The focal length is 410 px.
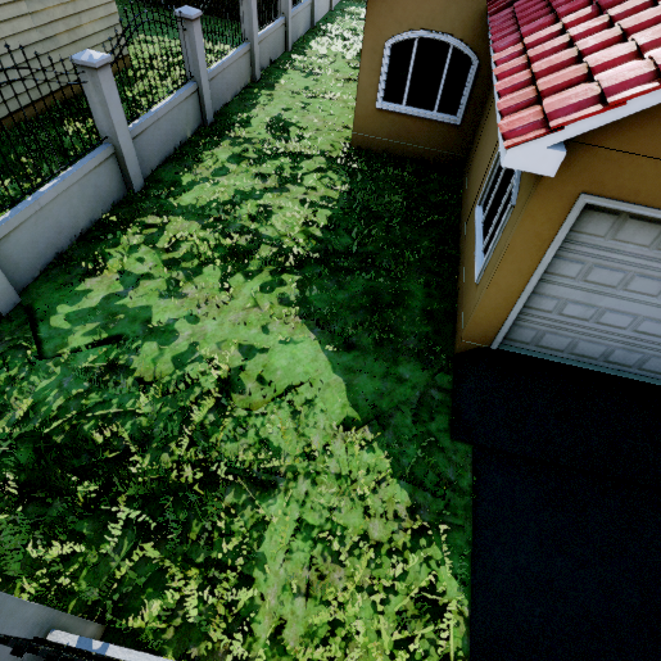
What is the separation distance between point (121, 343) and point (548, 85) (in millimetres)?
6065

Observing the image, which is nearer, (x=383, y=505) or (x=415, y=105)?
(x=383, y=505)

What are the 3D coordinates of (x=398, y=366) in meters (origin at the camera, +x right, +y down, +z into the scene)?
(1.03, 0.53, 6.05)

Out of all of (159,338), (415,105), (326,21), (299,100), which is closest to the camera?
(159,338)

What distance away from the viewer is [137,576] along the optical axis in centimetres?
432

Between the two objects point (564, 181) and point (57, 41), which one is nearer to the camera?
point (564, 181)

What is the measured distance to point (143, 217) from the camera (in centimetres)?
785

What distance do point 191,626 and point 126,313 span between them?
4185mm

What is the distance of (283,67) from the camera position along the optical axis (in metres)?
13.5

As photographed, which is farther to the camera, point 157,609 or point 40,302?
point 40,302

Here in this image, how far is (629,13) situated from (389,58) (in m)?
5.74

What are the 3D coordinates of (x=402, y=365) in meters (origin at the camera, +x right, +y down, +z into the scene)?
(1.09, 0.51, 6.07)

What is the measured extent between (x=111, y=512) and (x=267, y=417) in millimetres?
1920

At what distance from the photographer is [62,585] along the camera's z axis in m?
4.26

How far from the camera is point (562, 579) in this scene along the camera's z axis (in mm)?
4418

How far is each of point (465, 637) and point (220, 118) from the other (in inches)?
458

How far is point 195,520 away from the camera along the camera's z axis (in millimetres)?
4650

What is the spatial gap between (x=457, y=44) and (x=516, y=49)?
4.04 metres

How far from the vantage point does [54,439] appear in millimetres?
5120

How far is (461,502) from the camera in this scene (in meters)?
4.88

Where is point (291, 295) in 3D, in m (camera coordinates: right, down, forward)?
(-0.61, -0.58, 6.83)

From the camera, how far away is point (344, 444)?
17.3 feet

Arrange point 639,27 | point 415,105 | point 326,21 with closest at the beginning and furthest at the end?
point 639,27
point 415,105
point 326,21
